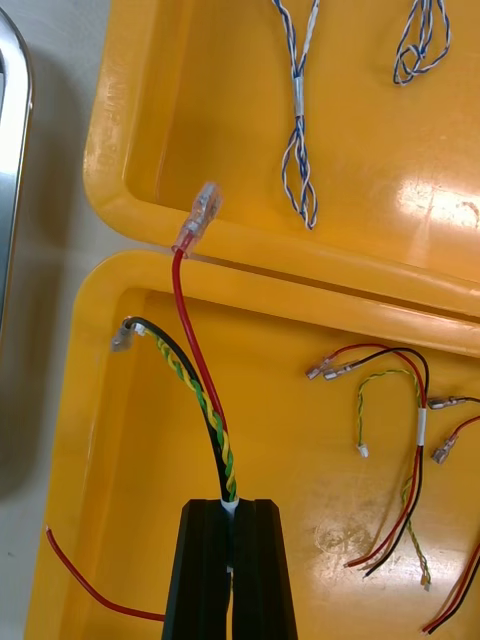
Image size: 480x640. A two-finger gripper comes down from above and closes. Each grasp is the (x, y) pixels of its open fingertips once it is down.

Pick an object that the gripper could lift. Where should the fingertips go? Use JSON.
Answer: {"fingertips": [[335, 334], [351, 383]]}

